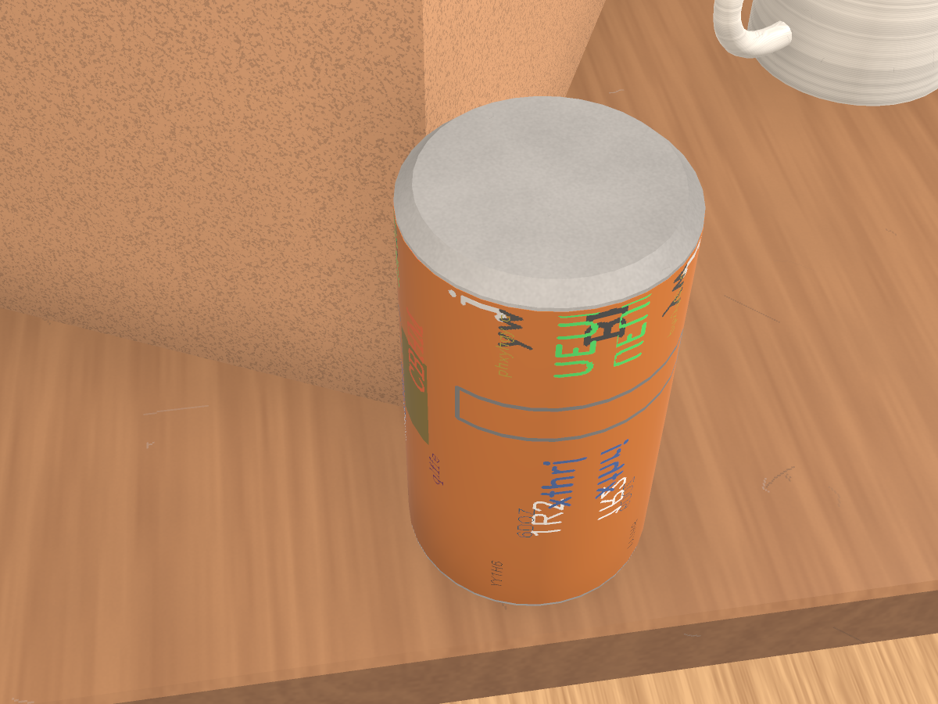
Okay, the spot at pixel (678,386) versus the spot at pixel (639,362): which one's closer to the camera? Return JSON.
Answer:
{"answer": "spot at pixel (639,362)"}
Estimate, in the real 3D scene, the distance from the spot at pixel (811,7) to the can at (539,338). Measure in mm. Return JSON.
Answer:
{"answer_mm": 266}
At what distance from the camera does the can at (539,338) appear? Measure in mm. Return JSON.
Answer:
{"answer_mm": 249}
Give me the range from the camera to the spot at pixel (811,7). Measure in mm. Return JSON.
Answer:
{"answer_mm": 457}
the depth at the spot at pixel (355,510)? Measure in mm. Return JSON.
Answer:
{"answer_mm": 352}
